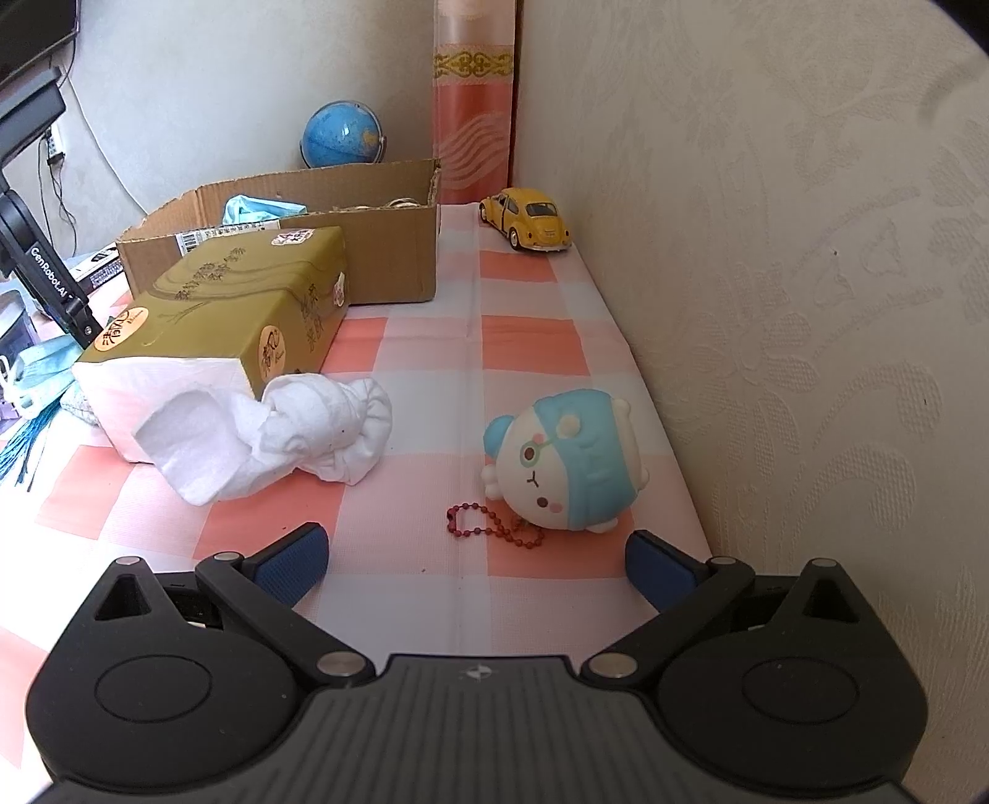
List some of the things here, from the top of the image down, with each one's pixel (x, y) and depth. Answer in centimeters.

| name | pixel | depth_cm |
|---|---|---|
| blue globe | [340, 132] | 86.9 |
| brown cardboard box | [386, 213] | 23.7 |
| yellow toy car | [529, 219] | 34.3 |
| brown cardboard box | [240, 313] | 15.7 |
| white cloth | [209, 445] | 12.5 |
| blue and white toy | [570, 460] | 13.4 |

